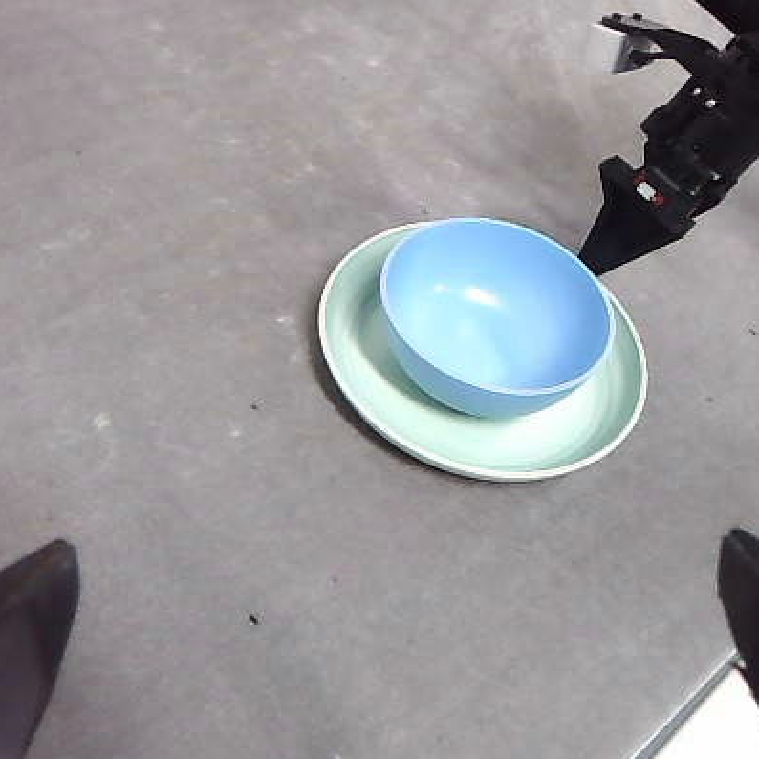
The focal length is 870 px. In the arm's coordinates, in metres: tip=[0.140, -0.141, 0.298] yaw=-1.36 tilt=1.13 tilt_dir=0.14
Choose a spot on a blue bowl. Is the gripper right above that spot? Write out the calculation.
Blue bowl: pixel (499, 320)
Spot straight below the gripper: below the image
Offset right in the image ≈ 0.100 m
Offset up in the image ≈ 0.326 m
Image right, in the arm's axes = (cos(yaw), sin(yaw)) = (cos(-1.36), sin(-1.36)) = (0.209, -0.978)
Image up, in the arm's axes = (-sin(yaw), cos(yaw)) = (0.978, 0.209)
Move = offset right × image right + offset up × image up = 0.100 × (0.209, -0.978) + 0.326 × (0.978, 0.209) = (0.340, -0.030) m
Target = tip + move = (0.140, -0.141) + (0.340, -0.030) = (0.480, -0.171) m
Length of the move = √(0.340² + (-0.030)²) = 0.341 m
Lined up (within 0.02 m)? 0.341 ≥ 0.02, so no
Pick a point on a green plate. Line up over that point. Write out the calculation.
Green plate: pixel (572, 434)
Spot straight below the gripper: below the image
Offset right in the image ≈ 0.141 m
Offset up in the image ≈ 0.252 m
Image right, in the arm's axes = (cos(yaw), sin(yaw)) = (cos(-1.36), sin(-1.36)) = (0.209, -0.978)
Image up, in the arm's axes = (-sin(yaw), cos(yaw)) = (0.978, 0.209)
Move = offset right × image right + offset up × image up = 0.141 × (0.209, -0.978) + 0.252 × (0.978, 0.209) = (0.276, -0.085) m
Target = tip + move = (0.140, -0.141) + (0.276, -0.085) = (0.416, -0.226) m
Length of the move = √(0.276² + (-0.085)²) = 0.289 m
Lined up already (within 0.02 m)? 0.289 ≥ 0.02, so no
